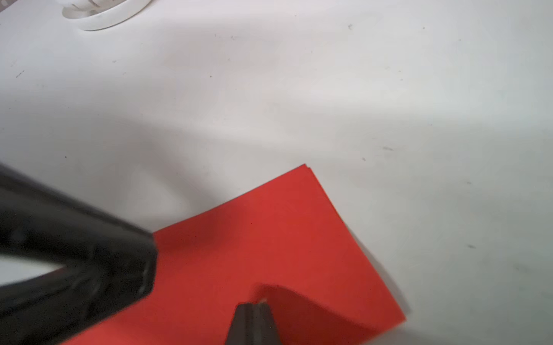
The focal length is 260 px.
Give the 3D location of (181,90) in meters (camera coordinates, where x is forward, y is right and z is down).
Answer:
(0.187, -0.072, -0.058)

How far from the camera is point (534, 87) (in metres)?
0.144

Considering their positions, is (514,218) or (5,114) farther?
(5,114)

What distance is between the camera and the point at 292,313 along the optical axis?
0.334 feet

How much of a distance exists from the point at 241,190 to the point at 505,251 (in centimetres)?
10.9

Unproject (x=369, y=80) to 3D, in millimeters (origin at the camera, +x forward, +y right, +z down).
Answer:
(163, 55, -52)

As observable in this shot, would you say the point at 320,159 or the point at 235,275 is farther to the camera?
the point at 320,159

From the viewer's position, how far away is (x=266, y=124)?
15.6 cm

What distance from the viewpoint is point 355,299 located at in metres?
0.102

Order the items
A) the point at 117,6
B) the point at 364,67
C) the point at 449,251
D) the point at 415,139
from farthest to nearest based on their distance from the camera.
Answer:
the point at 117,6, the point at 364,67, the point at 415,139, the point at 449,251

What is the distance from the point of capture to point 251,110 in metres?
0.164

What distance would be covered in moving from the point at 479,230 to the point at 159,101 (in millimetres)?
196

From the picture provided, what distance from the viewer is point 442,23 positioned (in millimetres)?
183

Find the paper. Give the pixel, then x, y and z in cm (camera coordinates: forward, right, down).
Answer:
[280,228], at (12.0, 0.1, 2.4)

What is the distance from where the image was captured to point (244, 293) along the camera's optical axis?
108 mm

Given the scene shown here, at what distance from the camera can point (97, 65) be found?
0.750 feet

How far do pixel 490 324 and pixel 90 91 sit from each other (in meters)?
0.281
